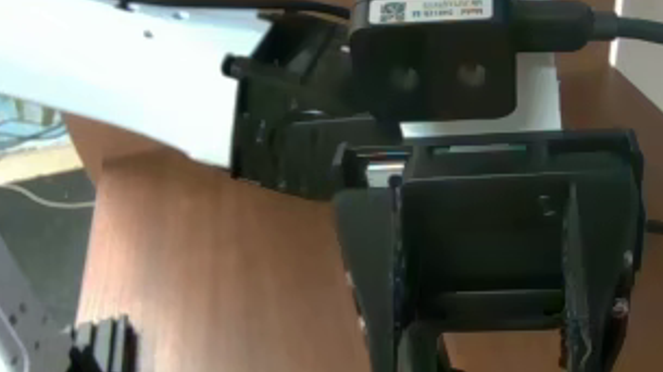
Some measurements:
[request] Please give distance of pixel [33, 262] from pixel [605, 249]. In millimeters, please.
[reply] 2203 mm
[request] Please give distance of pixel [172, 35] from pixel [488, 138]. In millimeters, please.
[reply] 151 mm
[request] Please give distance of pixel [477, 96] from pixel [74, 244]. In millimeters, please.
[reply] 2166 mm
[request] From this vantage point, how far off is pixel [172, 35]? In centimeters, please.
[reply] 31.2 cm
